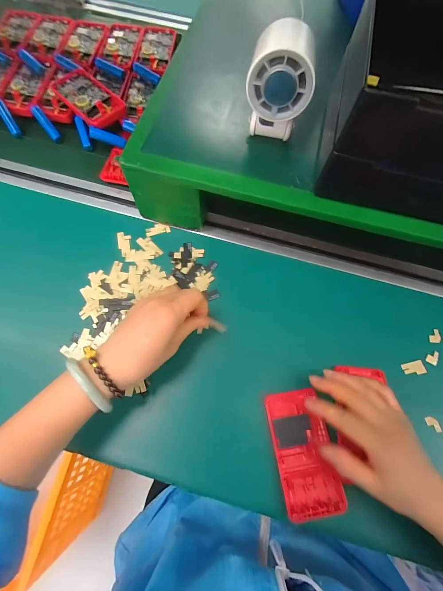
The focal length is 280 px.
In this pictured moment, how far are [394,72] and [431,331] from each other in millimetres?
321

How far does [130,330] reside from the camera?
265 millimetres

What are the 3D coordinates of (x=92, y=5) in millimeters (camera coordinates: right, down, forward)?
(-266, -599, 579)

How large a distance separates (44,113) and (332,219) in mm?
464

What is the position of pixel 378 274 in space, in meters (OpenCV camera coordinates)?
(0.219, -0.030, 0.389)

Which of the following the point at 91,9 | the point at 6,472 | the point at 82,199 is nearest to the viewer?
the point at 6,472

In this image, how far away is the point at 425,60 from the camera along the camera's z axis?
306mm

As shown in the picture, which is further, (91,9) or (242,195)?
(91,9)

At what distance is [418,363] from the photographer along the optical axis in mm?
346

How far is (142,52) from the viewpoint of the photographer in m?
0.50

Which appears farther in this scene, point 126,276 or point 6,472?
point 126,276

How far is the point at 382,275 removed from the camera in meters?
0.39

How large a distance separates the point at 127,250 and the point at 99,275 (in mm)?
50

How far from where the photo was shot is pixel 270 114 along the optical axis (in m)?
0.28

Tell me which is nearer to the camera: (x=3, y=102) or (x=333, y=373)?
(x=333, y=373)

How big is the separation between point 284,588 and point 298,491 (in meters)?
0.10

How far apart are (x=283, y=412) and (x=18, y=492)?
10.08 inches

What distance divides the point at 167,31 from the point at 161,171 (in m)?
0.42

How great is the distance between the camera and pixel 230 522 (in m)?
0.32

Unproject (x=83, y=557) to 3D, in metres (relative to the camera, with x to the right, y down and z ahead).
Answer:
(-0.387, 0.739, 0.787)

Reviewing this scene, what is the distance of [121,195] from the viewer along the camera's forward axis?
1.385ft

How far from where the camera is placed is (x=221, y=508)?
32.8cm

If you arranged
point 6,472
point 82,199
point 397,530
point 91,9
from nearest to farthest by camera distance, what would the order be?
1. point 6,472
2. point 397,530
3. point 82,199
4. point 91,9
